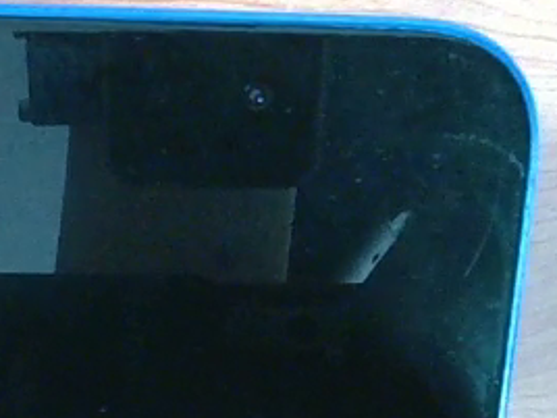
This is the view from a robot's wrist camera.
Depth reading at the blue-edged phone near (177, 362)? about 85 millimetres
Tell me the distance from the viewpoint to the surface at (389, 325). about 90 millimetres
How far is the surface at (109, 256) from where the picture was taken? about 83 millimetres
If I drew a straight line from the surface at (65, 402) to the blue-edged phone near (177, 362), how long would it be? about 13 millimetres
Please compute the straight-line distance between the surface at (165, 213) and the surface at (433, 300). about 30 millimetres
From the camera's viewpoint, is the surface at (537, 269) closer in than the surface at (65, 402)? (yes/no) no
